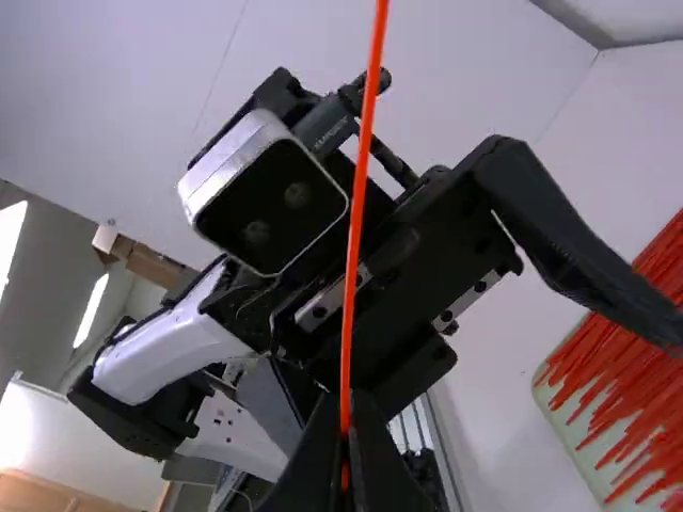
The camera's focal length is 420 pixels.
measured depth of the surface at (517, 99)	79.8 centimetres
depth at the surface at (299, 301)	18.4 centimetres
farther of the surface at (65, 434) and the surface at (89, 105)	the surface at (65, 434)
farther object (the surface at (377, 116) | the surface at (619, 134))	the surface at (377, 116)
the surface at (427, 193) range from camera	16.7 centimetres
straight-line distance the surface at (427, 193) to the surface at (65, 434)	427.0 centimetres
